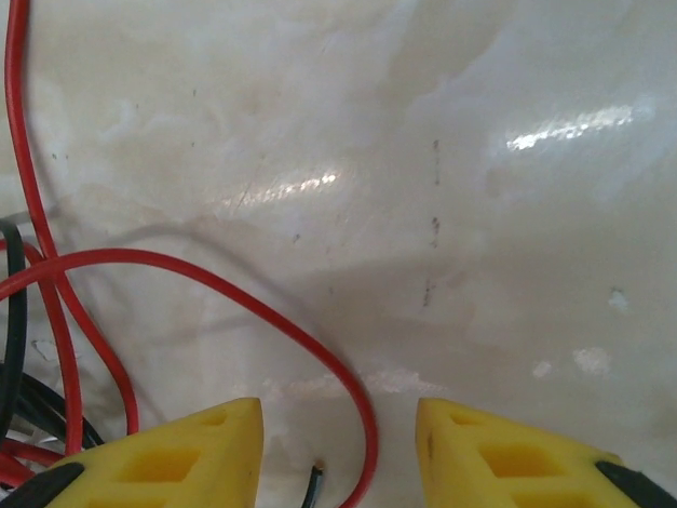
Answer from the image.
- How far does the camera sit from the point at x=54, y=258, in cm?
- about 10.5 centimetres
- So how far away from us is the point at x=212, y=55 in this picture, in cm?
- about 9.4 centimetres
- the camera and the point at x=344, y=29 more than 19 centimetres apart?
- nope
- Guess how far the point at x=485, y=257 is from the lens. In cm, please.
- about 9.4 centimetres
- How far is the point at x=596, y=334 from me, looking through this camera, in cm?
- about 9.3 centimetres
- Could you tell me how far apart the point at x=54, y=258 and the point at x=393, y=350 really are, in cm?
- about 8.7 centimetres
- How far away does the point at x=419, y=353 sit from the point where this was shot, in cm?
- about 10.3 centimetres
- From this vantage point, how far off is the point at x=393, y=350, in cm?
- about 10.4 centimetres
